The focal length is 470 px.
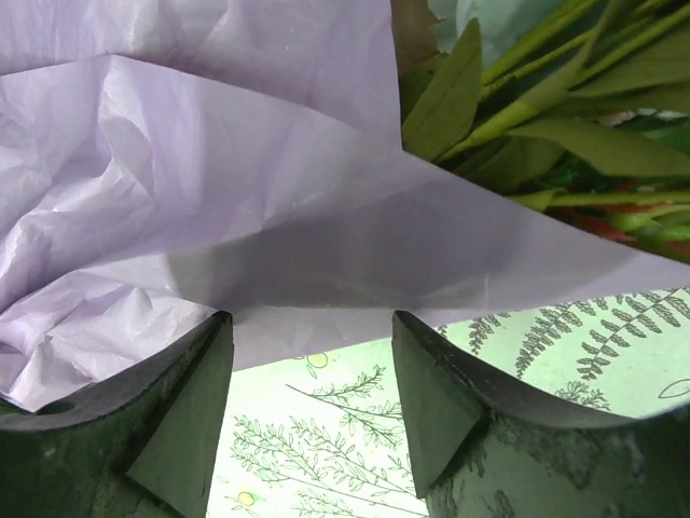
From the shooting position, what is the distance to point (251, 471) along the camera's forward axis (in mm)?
215

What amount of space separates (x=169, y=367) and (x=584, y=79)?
123mm

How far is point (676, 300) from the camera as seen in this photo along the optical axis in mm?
158

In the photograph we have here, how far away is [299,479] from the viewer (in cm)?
21.0

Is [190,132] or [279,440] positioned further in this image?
[279,440]

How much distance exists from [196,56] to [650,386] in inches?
7.24

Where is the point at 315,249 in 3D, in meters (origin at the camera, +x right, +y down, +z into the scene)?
(-0.009, -0.003, 0.139)

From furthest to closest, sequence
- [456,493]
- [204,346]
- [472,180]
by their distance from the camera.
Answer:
[472,180]
[204,346]
[456,493]

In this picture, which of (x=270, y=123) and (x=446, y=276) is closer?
(x=270, y=123)

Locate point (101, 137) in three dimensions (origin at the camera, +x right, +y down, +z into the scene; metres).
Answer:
(-0.074, -0.037, 0.137)

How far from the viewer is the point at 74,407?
0.072m

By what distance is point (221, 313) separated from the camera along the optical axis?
141 mm

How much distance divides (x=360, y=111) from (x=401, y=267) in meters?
0.048

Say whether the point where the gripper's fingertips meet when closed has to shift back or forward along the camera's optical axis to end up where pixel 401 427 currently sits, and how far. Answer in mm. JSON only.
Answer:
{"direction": "forward", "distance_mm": 43}

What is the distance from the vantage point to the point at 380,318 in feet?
0.534

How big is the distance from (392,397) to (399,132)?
0.358ft

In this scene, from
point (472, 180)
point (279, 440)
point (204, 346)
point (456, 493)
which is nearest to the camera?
point (456, 493)

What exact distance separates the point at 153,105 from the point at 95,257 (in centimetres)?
5.4

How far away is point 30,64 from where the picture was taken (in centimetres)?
14.4

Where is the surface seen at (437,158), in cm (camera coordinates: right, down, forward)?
(2.6, -2.8, 13.3)

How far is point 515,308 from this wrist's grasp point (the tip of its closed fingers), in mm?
70

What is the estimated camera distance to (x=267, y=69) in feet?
0.429

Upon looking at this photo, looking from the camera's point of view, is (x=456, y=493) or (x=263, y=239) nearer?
(x=456, y=493)

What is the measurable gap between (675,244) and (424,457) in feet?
0.327

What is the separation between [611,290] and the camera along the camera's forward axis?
157mm

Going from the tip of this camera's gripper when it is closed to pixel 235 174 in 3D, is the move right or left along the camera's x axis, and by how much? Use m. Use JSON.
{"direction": "left", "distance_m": 0.021}

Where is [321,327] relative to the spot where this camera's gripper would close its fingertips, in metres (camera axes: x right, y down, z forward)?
(0.002, 0.004, 0.016)
